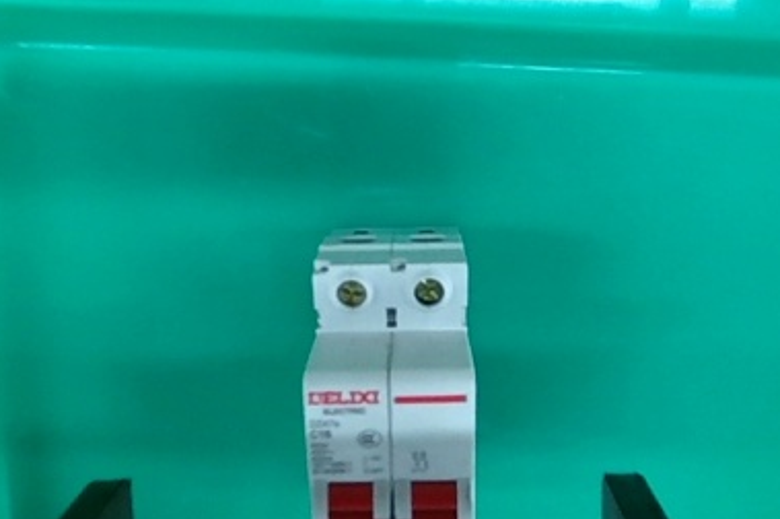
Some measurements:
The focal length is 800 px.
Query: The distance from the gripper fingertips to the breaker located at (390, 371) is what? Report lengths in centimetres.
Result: around 2.5 cm
